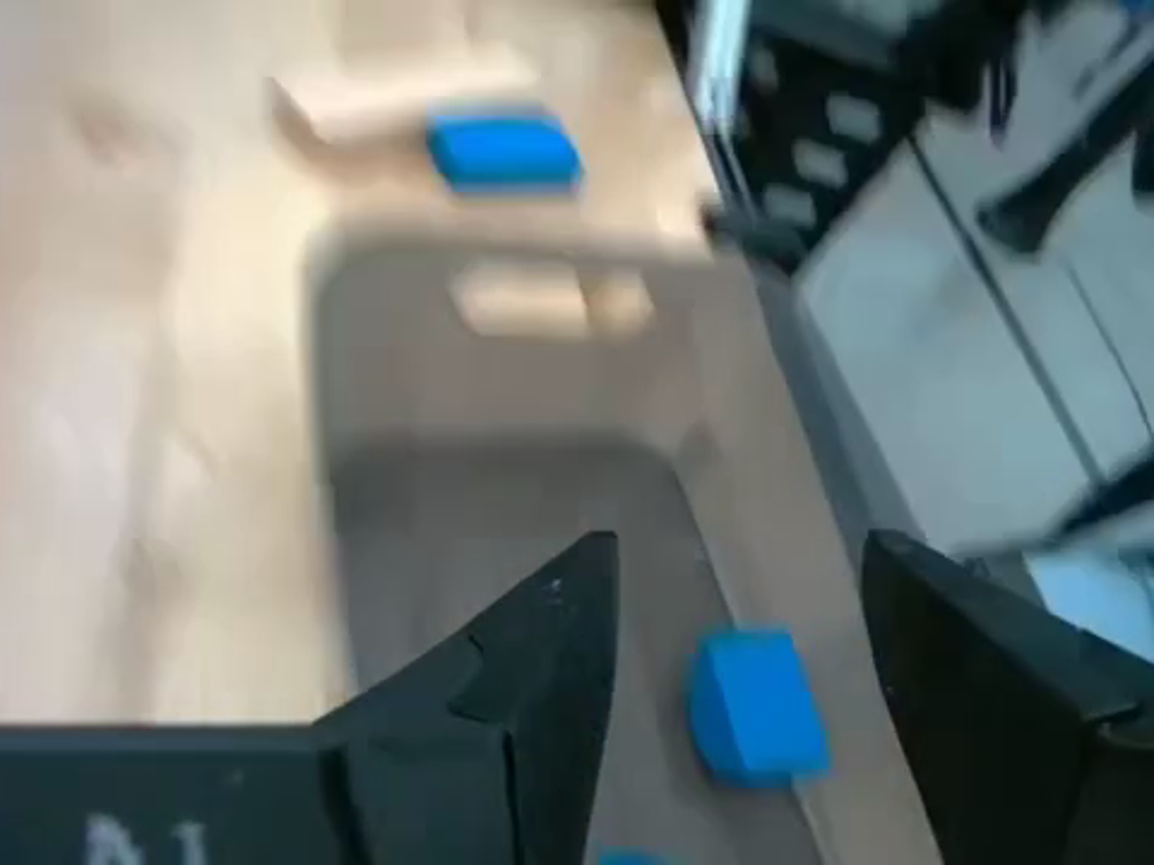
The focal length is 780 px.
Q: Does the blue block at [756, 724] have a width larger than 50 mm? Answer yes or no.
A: No
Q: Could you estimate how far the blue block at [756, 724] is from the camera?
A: About 209 mm
